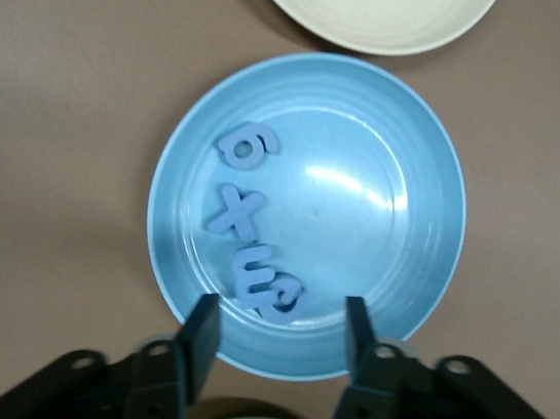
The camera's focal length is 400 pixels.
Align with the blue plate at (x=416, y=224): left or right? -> That's right.
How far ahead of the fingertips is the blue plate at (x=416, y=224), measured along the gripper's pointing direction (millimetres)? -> Close to 112 millimetres.
